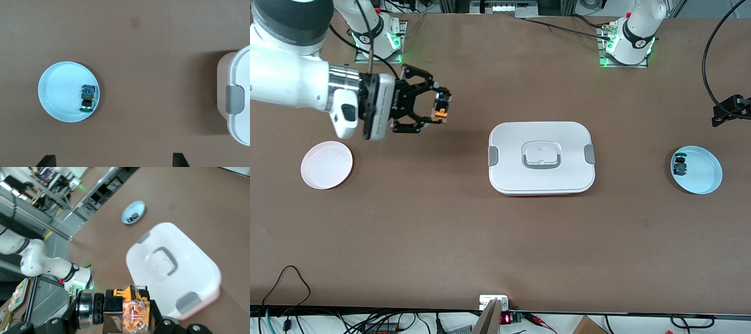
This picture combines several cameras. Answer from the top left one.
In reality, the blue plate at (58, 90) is 183 mm wide.
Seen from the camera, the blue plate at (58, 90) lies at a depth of 597 mm.
